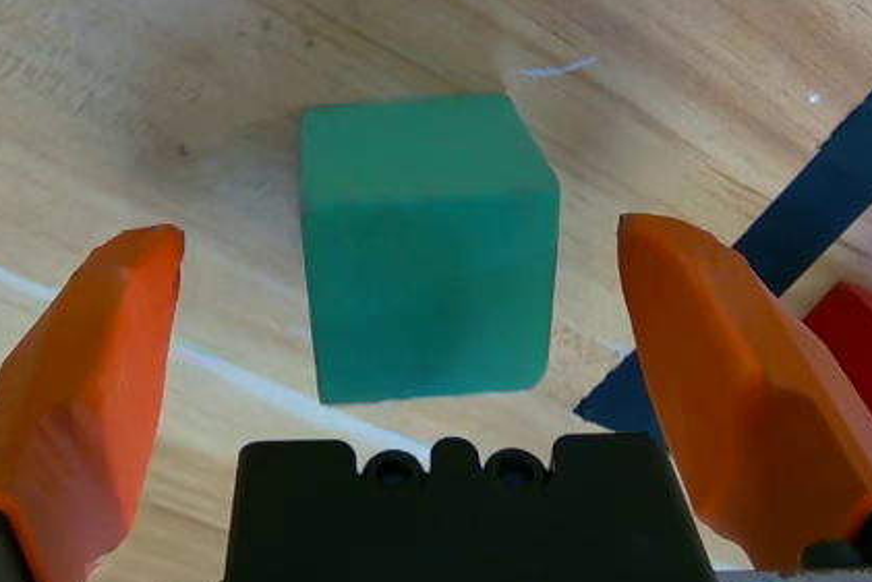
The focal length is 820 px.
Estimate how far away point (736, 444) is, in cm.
10.0
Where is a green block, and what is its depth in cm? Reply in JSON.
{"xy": [429, 193], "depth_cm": 12.5}
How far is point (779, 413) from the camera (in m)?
0.095
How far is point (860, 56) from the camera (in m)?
0.158
